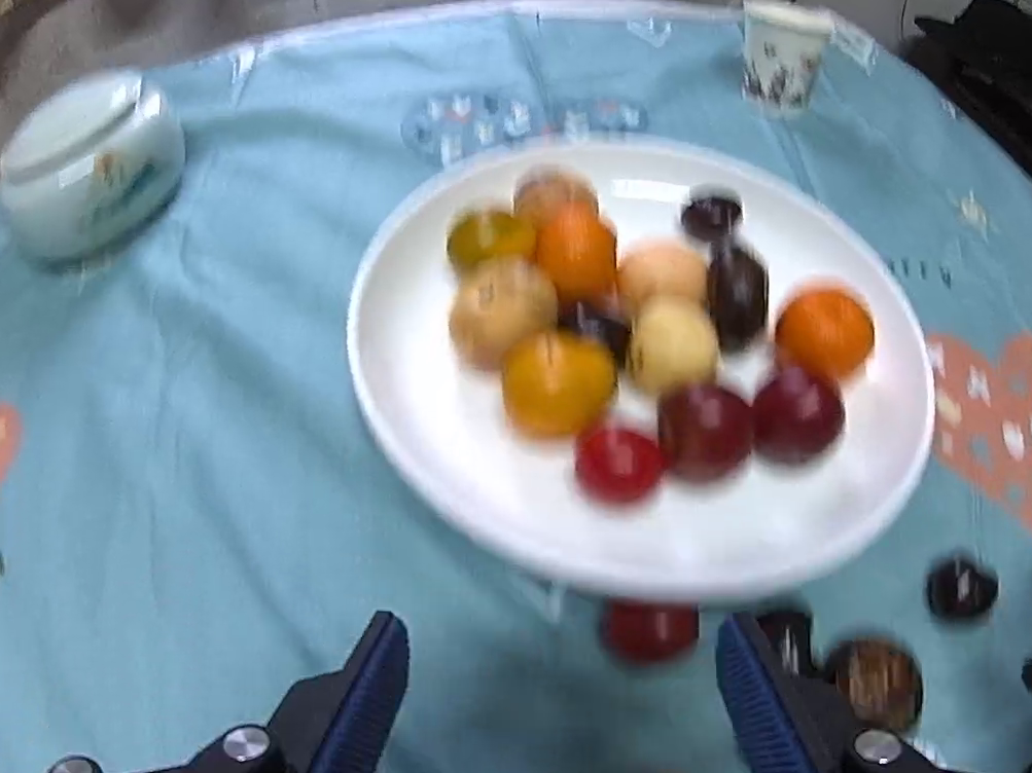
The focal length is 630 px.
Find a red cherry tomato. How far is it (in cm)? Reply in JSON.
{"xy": [619, 463], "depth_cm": 21.6}
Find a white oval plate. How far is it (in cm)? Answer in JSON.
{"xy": [762, 532], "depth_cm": 23.0}
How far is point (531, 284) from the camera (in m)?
0.242
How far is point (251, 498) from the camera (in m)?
0.230
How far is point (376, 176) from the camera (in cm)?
33.8
